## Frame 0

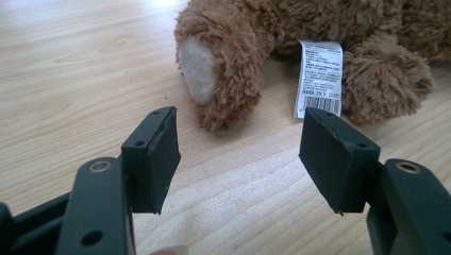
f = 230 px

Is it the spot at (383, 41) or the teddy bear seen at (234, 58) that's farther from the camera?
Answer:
spot at (383, 41)
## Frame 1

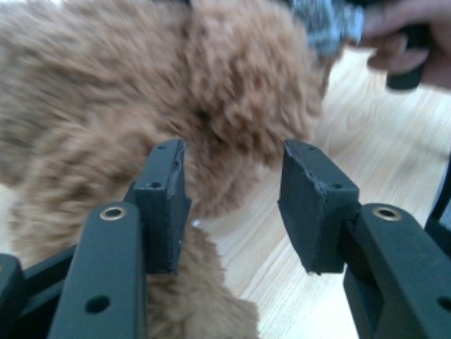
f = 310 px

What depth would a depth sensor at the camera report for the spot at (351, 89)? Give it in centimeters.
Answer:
36.6
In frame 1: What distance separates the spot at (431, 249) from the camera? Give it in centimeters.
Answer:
6.2
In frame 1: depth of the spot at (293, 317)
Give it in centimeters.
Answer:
19.4
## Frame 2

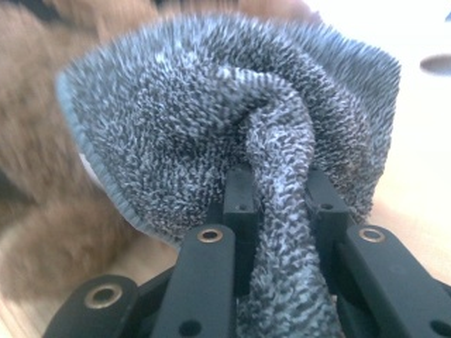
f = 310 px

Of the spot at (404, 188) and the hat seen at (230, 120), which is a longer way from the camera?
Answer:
spot at (404, 188)
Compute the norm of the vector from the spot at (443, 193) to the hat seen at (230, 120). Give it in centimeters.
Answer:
15.5
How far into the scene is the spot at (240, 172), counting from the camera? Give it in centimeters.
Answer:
9.5
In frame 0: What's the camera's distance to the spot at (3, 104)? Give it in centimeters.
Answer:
18.6
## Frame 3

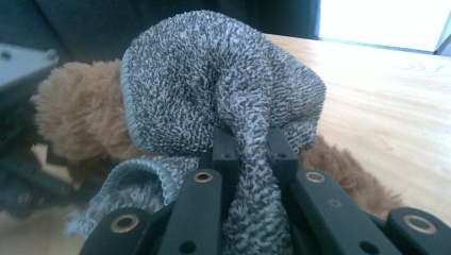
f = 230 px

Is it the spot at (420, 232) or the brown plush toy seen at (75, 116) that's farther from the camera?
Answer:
brown plush toy seen at (75, 116)
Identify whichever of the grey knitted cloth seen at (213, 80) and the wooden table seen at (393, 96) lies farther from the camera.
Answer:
wooden table
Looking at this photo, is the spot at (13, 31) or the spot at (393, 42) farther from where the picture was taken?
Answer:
spot at (393, 42)
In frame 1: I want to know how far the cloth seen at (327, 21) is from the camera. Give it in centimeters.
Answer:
17.5
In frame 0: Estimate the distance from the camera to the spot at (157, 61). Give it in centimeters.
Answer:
21.9
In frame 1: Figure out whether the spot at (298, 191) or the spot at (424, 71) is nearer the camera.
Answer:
spot at (298, 191)
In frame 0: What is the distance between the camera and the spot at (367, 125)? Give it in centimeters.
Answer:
18.2
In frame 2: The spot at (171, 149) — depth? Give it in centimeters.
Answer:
10.0
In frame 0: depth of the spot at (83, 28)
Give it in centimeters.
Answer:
24.6
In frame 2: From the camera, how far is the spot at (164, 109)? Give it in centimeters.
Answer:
9.7
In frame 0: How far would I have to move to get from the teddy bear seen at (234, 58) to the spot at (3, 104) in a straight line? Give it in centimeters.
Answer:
19.1
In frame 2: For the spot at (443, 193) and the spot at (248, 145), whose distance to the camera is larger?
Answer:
spot at (443, 193)
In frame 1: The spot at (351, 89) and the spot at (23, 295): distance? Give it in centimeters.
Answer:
38.0
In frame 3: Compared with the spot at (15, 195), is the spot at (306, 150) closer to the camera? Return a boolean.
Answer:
true
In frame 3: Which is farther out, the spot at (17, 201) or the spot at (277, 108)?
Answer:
spot at (17, 201)
